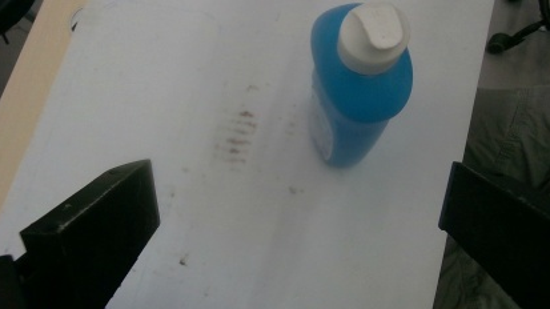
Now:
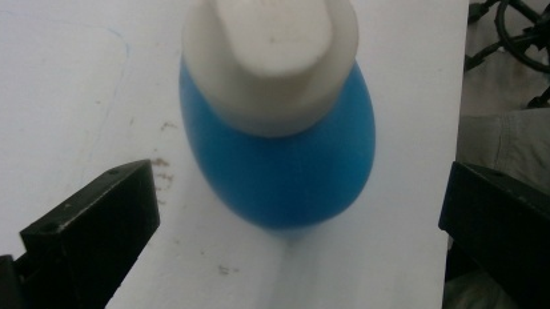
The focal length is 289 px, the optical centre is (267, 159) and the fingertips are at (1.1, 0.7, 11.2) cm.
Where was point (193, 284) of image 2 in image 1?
[271, 199]
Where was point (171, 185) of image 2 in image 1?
[255, 131]
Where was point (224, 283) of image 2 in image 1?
[292, 200]
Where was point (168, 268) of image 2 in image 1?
[252, 188]
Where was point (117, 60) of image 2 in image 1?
[212, 37]
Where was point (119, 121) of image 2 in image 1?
[215, 84]
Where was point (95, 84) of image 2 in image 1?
[196, 55]
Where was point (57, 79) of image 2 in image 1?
[168, 51]
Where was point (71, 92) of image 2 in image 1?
[179, 61]
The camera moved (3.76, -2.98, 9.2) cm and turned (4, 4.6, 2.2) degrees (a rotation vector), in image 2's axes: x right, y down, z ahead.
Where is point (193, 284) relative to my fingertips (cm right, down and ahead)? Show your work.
Match in image 1: (271, 199)
Lens distortion: small
Without the rotation = (271, 199) rotated by (-4, -4.6, -2.2) degrees = (250, 220)
Disparity in y = 220 - 284 = -64 px
Pixels from centre = 220 - 159 = 61 px
Depth = (focal length · move down - pixels from centre · move ahead) / disparity = (289 · (-2.98) - 61 · 9.2) / (-64) = (-861.22 - 561.2) / (-64) = -1422.42 / (-64) = 22.2 cm
Right of the camera = (x - centre x) · depth / focal length = (193 - 267) · 22.2 / 289 = -5.7 cm
Down from the camera = (y - centre y) · depth / focal length = (284 - 159) · 22.2 / 289 = 9.6 cm
From the fingertips = (right, down, depth) - fingertips = (-5.7, 9.6, 22.2) - (1.1, 0.7, 11.2) = (-6.8, 8.9, 11.0) cm
If I closed now, would that point be between the fingertips? no
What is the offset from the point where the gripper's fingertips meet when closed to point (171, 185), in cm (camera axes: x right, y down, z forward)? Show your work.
Match in image 1: (255, 131)
Lens distortion: small
Without the rotation = (255, 131) rotated by (-4, -4.6, -2.2) degrees = (231, 152)
Disparity in x = 231 - 171 = 60 px
Pixels from centre = 231 - 267 = -36 px
Depth = (focal length · move right - pixels from centre · move ahead) / disparity = (289 · 3.76 - (-36) · 9.2) / 60 = (1086.64 - (-331.2)) / 60 = 1417.84 / 60 = 23.6 cm
Right of the camera = (x - centre x) · depth / focal length = (171 - 267) · 23.6 / 289 = -7.8 cm
Down from the camera = (y - centre y) · depth / focal length = (185 - 159) · 23.6 / 289 = 2.1 cm
From the fingertips = (right, down, depth) - fingertips = (-7.8, 2.1, 23.6) - (1.1, 0.7, 11.2) = (-8.9, 1.4, 12.4) cm
If I closed now, would that point be between the fingertips? no
